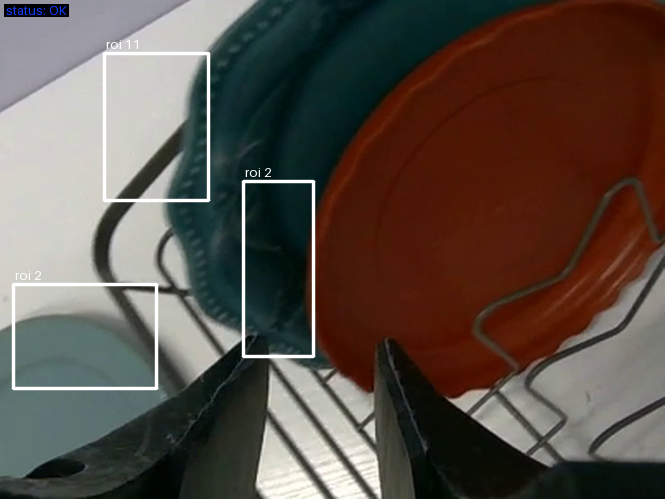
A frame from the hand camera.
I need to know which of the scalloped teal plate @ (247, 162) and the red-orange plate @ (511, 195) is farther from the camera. Looks like the red-orange plate.
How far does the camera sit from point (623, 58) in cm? 21.6 centimetres or so.
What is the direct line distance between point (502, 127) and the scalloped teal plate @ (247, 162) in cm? My estimate is 8.8 centimetres.
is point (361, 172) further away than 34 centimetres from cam nope
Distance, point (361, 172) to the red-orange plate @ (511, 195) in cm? My estimate is 7.5 centimetres.
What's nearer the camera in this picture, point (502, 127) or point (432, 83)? Looks like point (432, 83).
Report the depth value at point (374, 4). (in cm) That's 19.0 centimetres.
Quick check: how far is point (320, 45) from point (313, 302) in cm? About 8.1 centimetres apart.
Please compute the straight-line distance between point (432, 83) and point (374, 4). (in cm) Best guess: 2.8 centimetres.
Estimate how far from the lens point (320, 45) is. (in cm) 18.8 centimetres or so.
